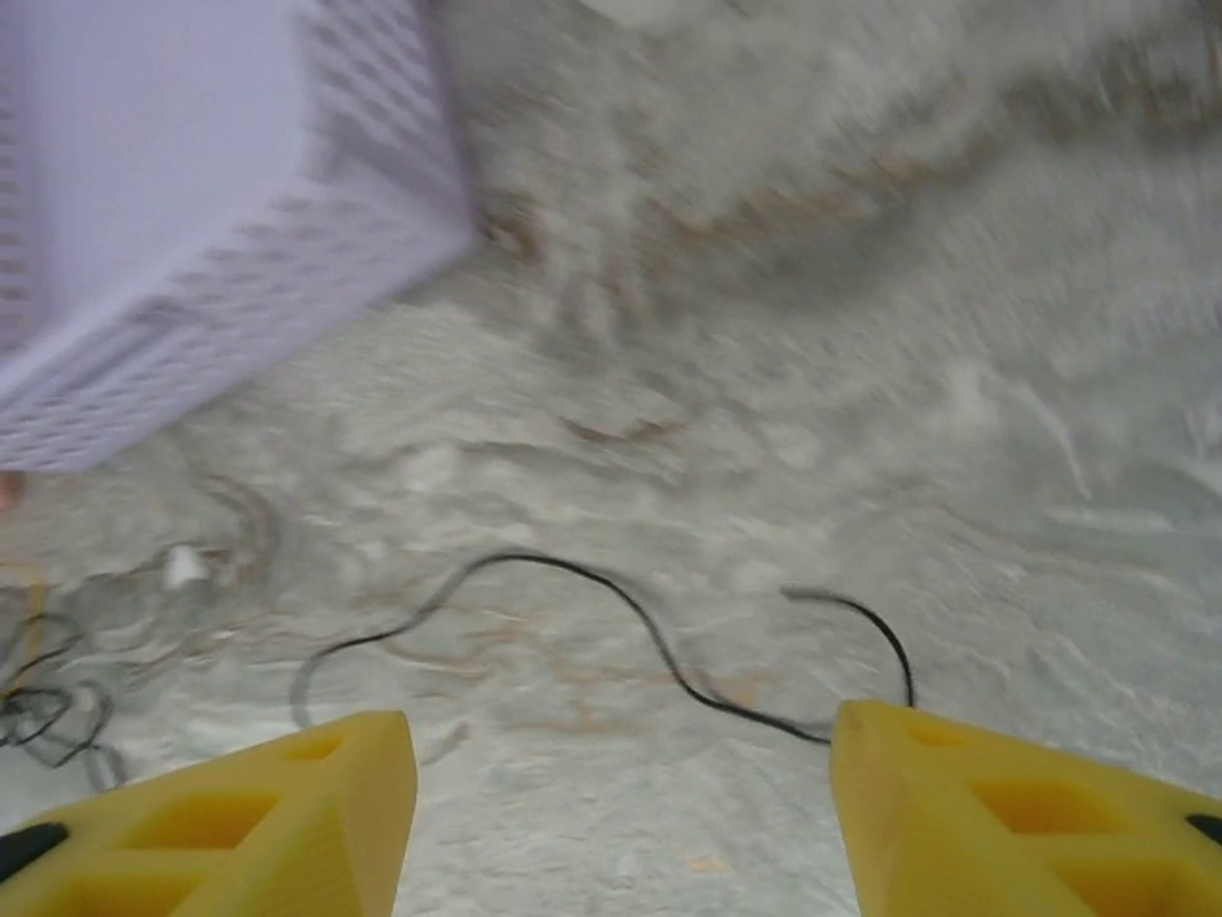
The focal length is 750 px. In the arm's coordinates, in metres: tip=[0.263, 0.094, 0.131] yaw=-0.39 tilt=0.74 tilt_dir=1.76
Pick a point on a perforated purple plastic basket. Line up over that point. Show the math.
Perforated purple plastic basket: pixel (231, 172)
Where the gripper would land: (819, 651)
Gap right in the picture ≈ -0.234 m
Gap up in the picture ≈ 0.195 m
Picture right, in the arm's axes = (cos(yaw), sin(yaw)) = (cos(-0.39), sin(-0.39)) = (0.925, -0.380)
Picture up, in the arm's axes = (-sin(yaw), cos(yaw)) = (0.380, 0.925)
Move = gap right × picture right + gap up × picture up = -0.234 × (0.925, -0.380) + 0.195 × (0.380, 0.925) = (-0.142, 0.269) m
Goal = tip + move = (0.263, 0.094) + (-0.142, 0.269) = (0.121, 0.363) m
Length of the move = √((-0.142)² + 0.269²) = 0.304 m
Lined up before the move (within 0.02 m)? 0.304 ≥ 0.02, so no
